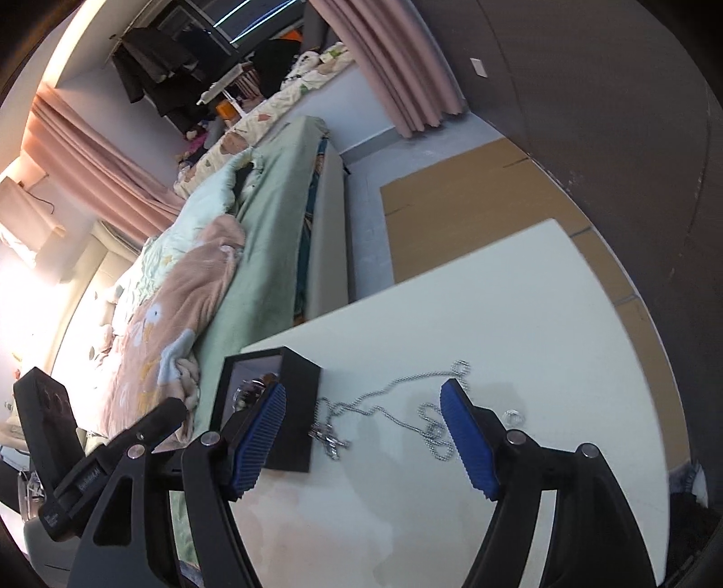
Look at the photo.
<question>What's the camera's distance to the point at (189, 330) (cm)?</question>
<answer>It's 45.4 cm away.</answer>
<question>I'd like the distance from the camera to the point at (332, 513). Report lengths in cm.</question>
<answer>Maybe 20.3 cm.</answer>
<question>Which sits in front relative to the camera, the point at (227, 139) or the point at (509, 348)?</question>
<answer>It's the point at (509, 348).</answer>
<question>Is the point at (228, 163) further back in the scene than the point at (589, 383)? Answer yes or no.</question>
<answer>Yes.</answer>
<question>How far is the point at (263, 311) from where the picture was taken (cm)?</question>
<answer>The depth is 48.7 cm.</answer>
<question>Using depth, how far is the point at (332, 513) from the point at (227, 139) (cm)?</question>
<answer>About 189.4 cm, straight-line.</answer>
